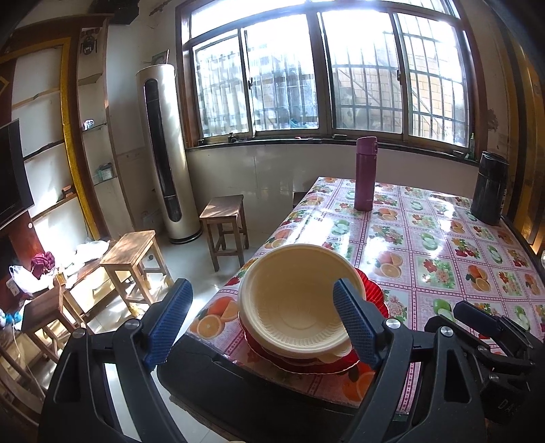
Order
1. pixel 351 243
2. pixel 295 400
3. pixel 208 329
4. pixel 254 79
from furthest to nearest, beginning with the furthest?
1. pixel 254 79
2. pixel 351 243
3. pixel 208 329
4. pixel 295 400

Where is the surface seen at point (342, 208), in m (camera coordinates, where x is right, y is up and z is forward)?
(0.246, 0.049, 0.614)

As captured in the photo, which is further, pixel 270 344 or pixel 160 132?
pixel 160 132

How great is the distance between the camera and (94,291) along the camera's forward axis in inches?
42.88

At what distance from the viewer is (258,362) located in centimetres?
22.7

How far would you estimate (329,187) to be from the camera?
2.464ft

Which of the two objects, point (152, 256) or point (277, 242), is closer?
point (277, 242)

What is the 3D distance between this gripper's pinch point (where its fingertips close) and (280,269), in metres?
0.131

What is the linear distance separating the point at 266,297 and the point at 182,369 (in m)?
0.152

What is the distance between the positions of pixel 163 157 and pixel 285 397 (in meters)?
1.837

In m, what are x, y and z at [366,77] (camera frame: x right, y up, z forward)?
(0.799, 1.123, 1.184)

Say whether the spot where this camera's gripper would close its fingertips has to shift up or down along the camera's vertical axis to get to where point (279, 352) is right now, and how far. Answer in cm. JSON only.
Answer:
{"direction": "down", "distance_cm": 8.8}

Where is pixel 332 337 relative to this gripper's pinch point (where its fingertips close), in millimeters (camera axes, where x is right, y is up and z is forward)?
(73, -82, 56)

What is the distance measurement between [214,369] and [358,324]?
221 mm

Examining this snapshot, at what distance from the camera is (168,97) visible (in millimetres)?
1423

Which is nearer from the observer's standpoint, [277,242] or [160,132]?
[277,242]

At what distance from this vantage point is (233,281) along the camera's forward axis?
37.2 cm

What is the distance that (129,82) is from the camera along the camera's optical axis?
1360mm

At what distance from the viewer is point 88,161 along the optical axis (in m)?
1.223

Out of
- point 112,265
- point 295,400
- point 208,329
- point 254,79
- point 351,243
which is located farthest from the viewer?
point 254,79

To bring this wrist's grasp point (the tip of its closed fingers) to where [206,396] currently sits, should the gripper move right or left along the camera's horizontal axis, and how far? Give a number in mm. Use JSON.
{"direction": "left", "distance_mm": 65}

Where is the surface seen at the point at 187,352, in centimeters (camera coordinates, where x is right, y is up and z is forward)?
(-10.2, -17.5, 23.7)

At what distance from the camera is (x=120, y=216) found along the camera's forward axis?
1567 mm

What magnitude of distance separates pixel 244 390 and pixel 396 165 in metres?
1.477

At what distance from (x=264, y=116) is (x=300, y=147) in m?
0.471

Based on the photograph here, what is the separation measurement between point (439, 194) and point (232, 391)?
0.937 m

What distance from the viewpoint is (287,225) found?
535mm
